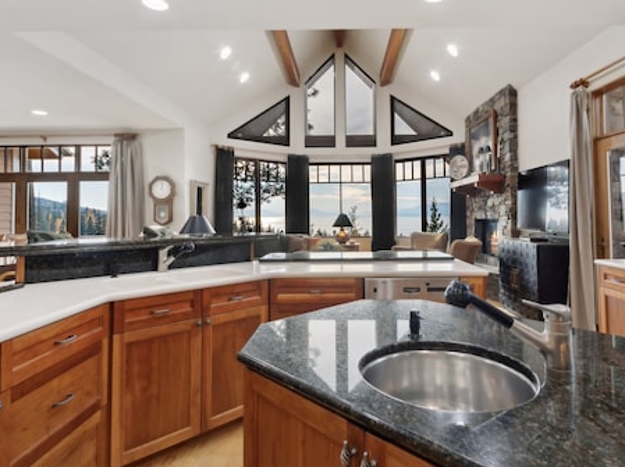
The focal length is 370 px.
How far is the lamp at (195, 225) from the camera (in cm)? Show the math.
Endpoints: (179, 232), (215, 232)
True size ≈ 27.9 cm
Apparent size = 215 - 179 = 36 px
Distance from the camera = focal length * true size / apparent size = 370 * 27.9 / 36 = 286.8 cm
